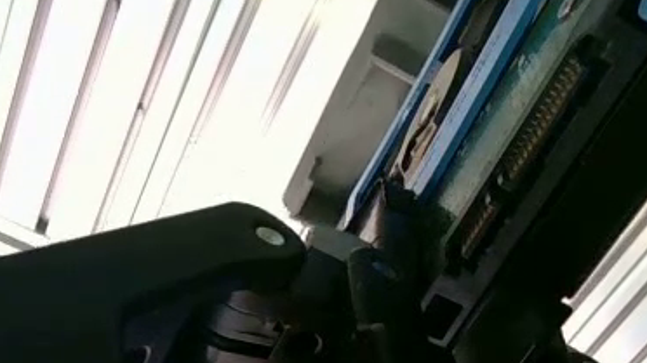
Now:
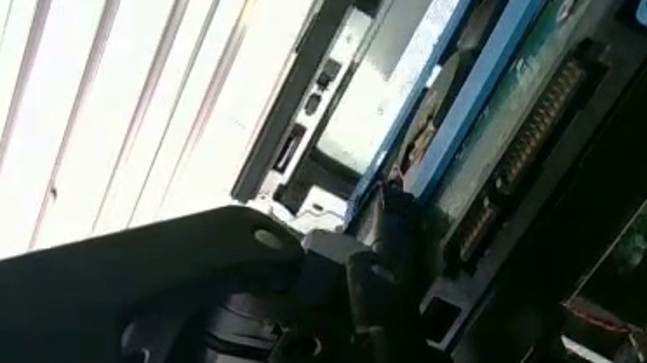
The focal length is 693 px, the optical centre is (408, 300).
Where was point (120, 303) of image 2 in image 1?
on the gripper
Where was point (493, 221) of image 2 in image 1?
moved
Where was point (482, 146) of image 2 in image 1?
moved
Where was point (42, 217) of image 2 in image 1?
[102, 37]
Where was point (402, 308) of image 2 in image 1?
on the gripper
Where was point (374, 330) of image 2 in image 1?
on the gripper
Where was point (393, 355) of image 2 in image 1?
on the gripper
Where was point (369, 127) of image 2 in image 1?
out of view
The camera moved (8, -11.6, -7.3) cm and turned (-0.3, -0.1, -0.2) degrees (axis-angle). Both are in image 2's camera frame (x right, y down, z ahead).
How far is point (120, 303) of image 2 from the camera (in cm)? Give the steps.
Same point in image 1: it moves with the camera, so can't triangulate
Depth ≈ 8.4 cm
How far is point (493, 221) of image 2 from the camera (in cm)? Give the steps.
Same point in image 1: it moved, so can't triangulate
Depth ≈ 12.2 cm
